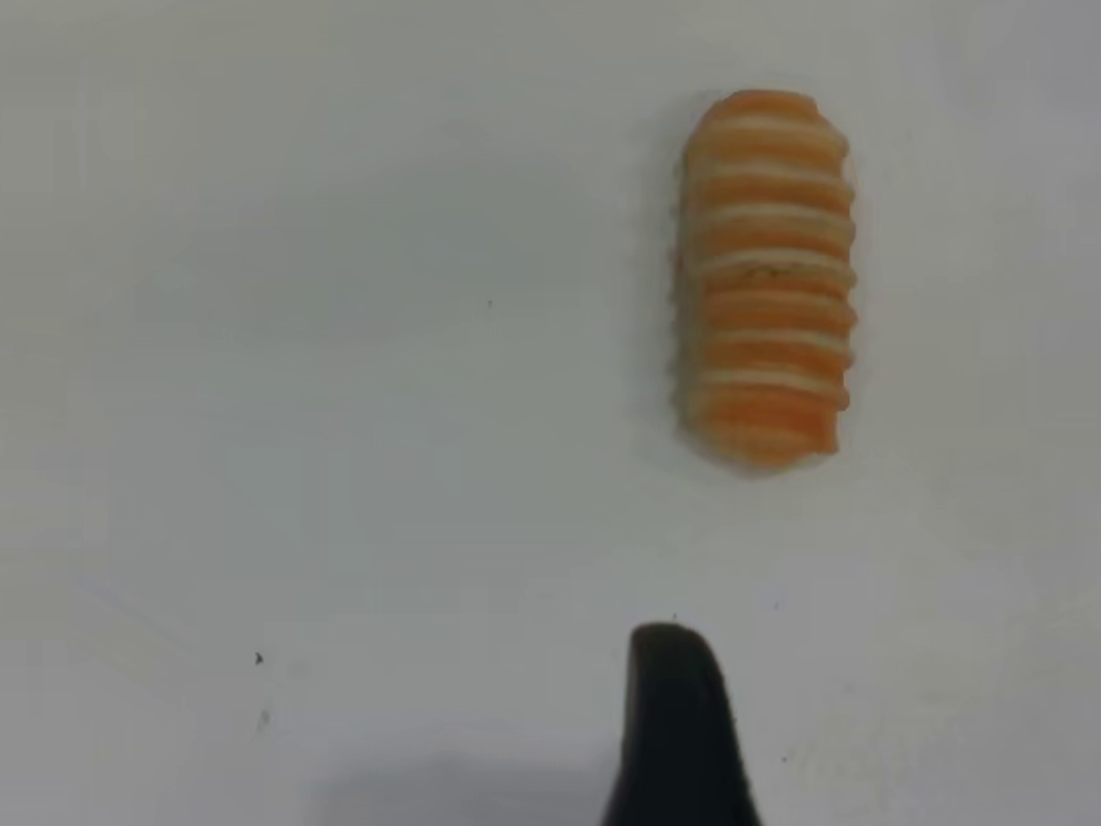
Tip to tip, the bread near (767, 277) measures about 150 mm.
The width across the bread near (767, 277) works out to 65 mm.
The range from the camera to the bread near (767, 277) is 459 mm.
